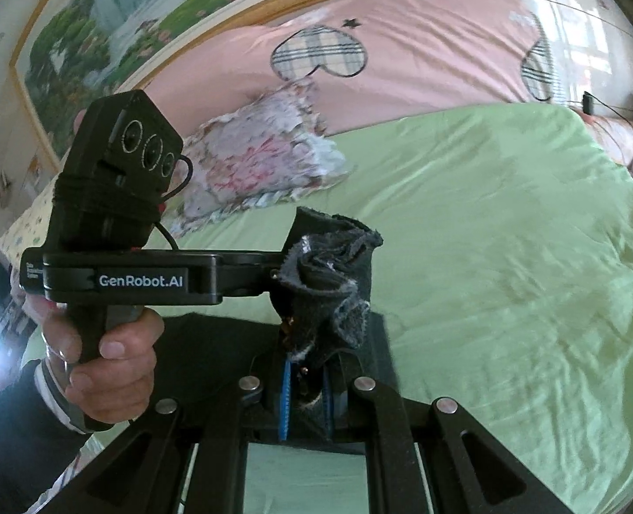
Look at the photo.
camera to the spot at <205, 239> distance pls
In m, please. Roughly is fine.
That's 0.55 meters.

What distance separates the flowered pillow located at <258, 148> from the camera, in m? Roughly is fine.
Around 0.53 meters.

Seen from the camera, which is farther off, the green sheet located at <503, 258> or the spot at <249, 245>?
I think the spot at <249, 245>.

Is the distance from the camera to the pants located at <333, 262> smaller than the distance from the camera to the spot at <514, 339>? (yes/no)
yes

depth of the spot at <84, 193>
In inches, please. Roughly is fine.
3 inches or so.

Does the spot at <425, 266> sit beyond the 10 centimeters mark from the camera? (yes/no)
yes

